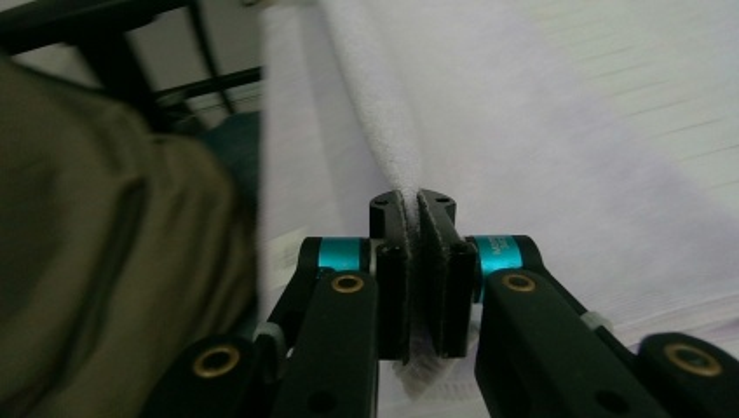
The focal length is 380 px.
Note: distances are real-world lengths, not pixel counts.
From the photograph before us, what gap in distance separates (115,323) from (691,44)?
1.328 ft

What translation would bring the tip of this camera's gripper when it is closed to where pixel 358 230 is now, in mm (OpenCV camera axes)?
(-14, 5, 84)

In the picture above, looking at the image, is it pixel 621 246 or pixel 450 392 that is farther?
pixel 621 246

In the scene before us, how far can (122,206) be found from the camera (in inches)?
10.71

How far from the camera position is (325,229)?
0.20 m

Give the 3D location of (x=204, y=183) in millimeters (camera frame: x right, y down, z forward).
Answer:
(-140, -21, 322)

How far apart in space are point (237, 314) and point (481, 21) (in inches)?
11.82

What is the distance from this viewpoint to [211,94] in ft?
4.63

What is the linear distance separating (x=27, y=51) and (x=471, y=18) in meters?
0.44

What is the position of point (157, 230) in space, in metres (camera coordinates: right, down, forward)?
(-0.154, 0.016, 0.275)

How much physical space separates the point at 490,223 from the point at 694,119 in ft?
0.41

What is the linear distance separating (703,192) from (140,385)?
33.9 centimetres

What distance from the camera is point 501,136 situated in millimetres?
217

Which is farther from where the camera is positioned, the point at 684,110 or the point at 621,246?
the point at 684,110

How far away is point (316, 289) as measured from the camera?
69 mm

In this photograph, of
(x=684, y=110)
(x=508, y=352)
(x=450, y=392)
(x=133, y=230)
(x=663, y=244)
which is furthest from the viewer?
(x=133, y=230)

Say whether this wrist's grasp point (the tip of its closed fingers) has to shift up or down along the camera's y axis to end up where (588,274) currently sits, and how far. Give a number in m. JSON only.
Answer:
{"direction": "down", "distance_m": 0.022}

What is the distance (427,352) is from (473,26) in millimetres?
265

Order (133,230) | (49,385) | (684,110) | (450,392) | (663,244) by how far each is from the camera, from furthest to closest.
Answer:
(133,230) > (49,385) > (684,110) > (663,244) > (450,392)

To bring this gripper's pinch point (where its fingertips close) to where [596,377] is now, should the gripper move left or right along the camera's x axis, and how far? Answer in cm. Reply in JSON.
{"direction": "right", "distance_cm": 2.1}

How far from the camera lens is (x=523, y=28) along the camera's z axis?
27.6cm

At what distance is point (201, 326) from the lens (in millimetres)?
287

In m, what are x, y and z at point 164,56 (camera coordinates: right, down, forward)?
(-0.862, -0.642, 1.588)

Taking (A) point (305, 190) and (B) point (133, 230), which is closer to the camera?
(A) point (305, 190)

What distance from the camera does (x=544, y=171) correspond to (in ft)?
0.65

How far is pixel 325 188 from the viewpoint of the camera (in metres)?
0.22

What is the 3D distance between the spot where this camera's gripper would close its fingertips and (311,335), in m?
0.06
